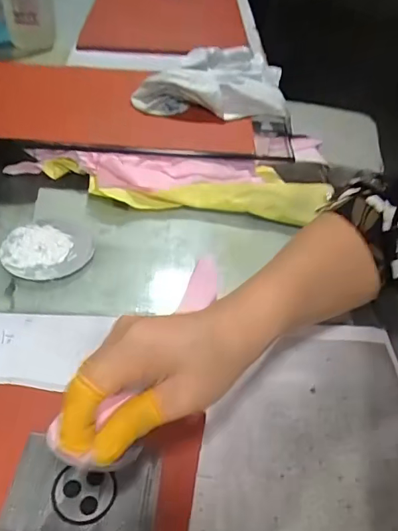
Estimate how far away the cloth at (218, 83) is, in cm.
62.4
